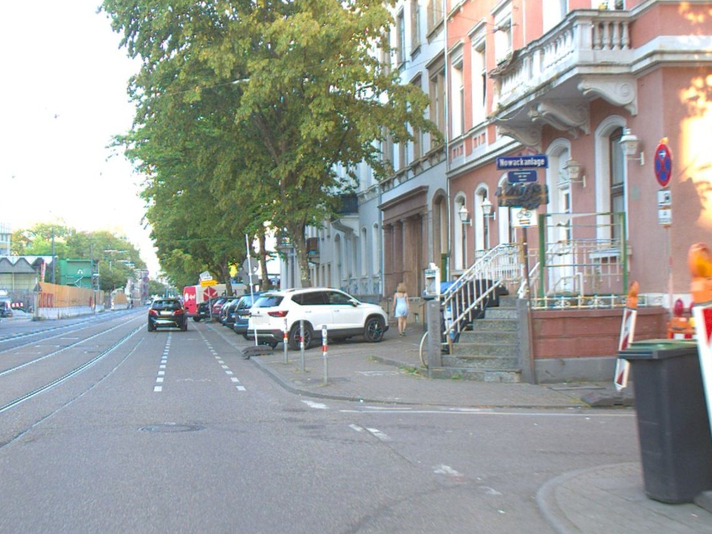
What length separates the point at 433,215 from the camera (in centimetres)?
3495

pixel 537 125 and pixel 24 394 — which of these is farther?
pixel 537 125

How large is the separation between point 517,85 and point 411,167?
54.5ft

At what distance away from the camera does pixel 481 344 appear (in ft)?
57.6

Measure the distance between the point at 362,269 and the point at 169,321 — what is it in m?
9.45

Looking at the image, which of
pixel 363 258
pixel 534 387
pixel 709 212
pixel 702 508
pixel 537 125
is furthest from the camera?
pixel 363 258

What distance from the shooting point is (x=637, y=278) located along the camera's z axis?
1810 centimetres

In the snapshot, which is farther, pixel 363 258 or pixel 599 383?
pixel 363 258

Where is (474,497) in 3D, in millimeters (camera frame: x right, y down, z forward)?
(882, 1649, 7830)

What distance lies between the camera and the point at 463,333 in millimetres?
18036

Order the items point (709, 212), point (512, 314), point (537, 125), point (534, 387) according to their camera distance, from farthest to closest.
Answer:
point (537, 125) > point (512, 314) > point (709, 212) > point (534, 387)

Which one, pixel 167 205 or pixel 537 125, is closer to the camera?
pixel 537 125

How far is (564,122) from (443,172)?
13210 mm

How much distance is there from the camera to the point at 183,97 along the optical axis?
29.0 m

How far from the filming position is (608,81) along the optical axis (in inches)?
701

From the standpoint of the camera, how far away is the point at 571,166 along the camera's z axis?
2007cm

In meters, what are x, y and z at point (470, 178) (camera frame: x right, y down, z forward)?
(3.32, -2.45, 30.57)

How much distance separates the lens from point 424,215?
117 ft

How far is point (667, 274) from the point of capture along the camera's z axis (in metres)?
17.1

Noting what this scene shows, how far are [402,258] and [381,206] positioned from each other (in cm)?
286

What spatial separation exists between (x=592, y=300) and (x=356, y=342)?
13375 mm

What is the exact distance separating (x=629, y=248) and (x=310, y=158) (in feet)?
42.9

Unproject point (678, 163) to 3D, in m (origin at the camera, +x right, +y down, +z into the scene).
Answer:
(5.12, -1.55, 17.00)
